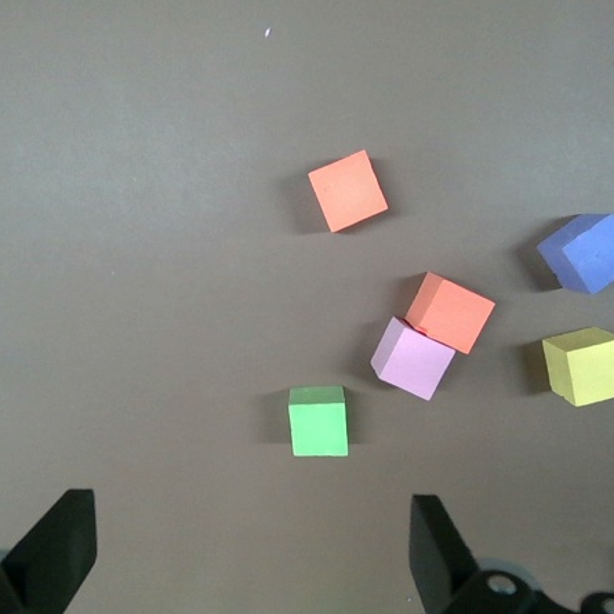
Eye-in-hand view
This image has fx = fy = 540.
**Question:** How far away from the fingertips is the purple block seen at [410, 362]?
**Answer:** roughly 411 millimeters

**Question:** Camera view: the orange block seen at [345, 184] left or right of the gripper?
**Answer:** right

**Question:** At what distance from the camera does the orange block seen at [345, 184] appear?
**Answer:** roughly 524 millimeters

